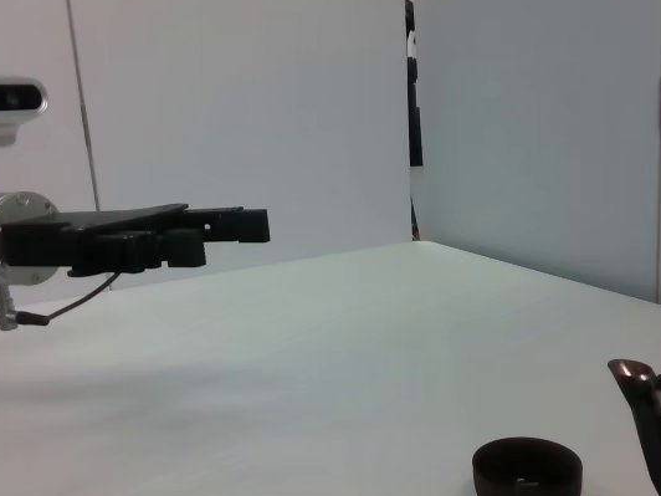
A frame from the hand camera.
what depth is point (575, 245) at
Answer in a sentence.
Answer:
I'd say 77.6 cm.
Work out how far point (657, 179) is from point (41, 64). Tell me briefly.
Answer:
About 60.3 cm.
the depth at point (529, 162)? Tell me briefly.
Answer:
81.5 cm from the camera.
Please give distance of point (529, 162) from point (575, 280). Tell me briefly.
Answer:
Best guess: 13.7 cm.
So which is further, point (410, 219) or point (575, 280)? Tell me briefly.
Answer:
Looks like point (410, 219).
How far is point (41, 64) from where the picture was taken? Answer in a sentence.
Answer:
Point (41, 64) sits about 77.6 cm away.
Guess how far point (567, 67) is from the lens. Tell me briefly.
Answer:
74.1 cm from the camera.
